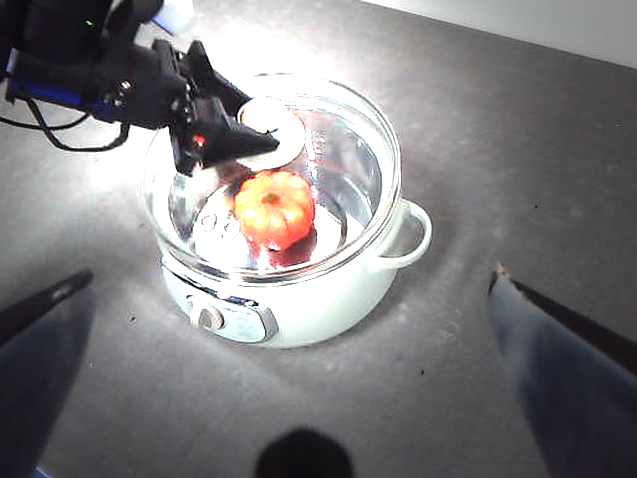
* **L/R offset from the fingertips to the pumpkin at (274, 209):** Left 19 mm.
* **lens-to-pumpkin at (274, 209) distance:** 535 mm.
